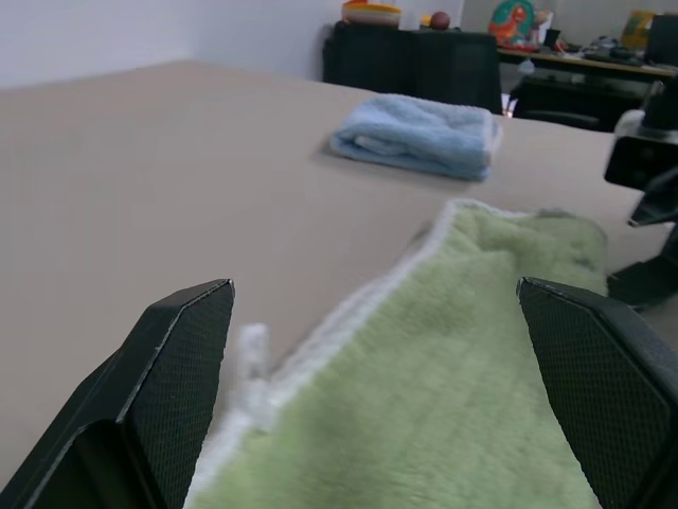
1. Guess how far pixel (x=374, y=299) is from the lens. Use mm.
Approx. 207mm
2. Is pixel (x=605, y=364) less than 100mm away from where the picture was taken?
Yes
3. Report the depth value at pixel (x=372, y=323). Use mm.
Approx. 192mm
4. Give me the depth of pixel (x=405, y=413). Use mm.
Approx. 155mm
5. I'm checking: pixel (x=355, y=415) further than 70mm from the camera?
Yes
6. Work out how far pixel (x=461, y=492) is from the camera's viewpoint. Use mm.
Approx. 131mm
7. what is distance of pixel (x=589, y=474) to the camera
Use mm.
Approx. 73mm
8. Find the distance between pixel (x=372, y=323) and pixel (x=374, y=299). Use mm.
Approx. 18mm
